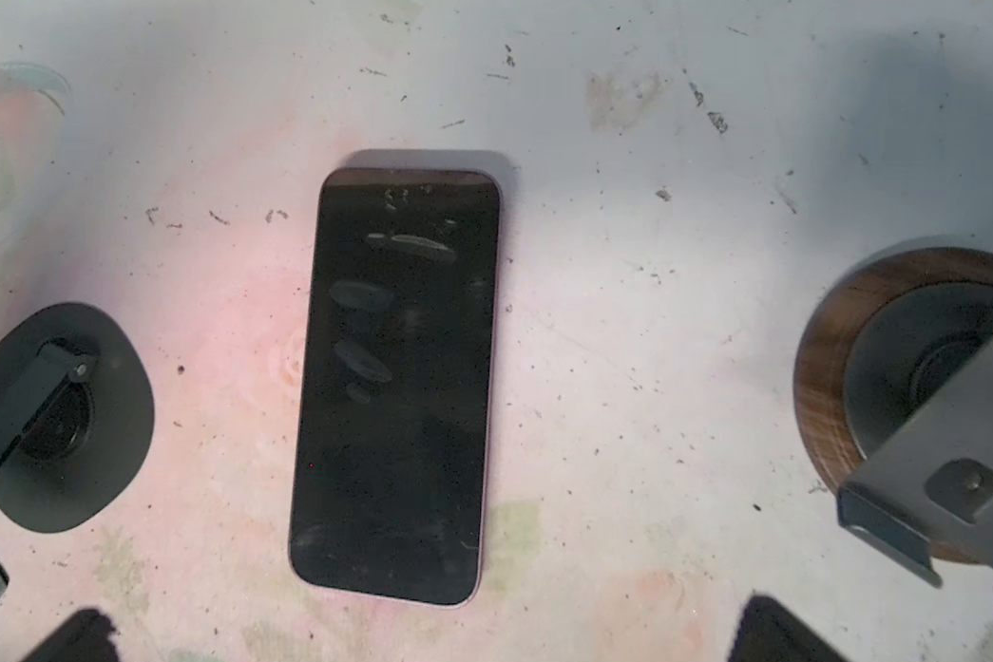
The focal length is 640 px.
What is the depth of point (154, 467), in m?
0.257
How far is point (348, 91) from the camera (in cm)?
26.4
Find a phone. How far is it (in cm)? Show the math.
Position in the image: (390, 478)
Opposite edges: (304, 378), (488, 390)
Size in pixels = √((488 − 304)² + (390 − 378)²) = 184 px
Physical size ≈ 6.9 cm
Distance from the camera = focal length × physical size ÷ size in pixels = 640 × 6.9 ÷ 184 = 24.0 cm
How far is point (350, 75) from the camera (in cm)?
26.5
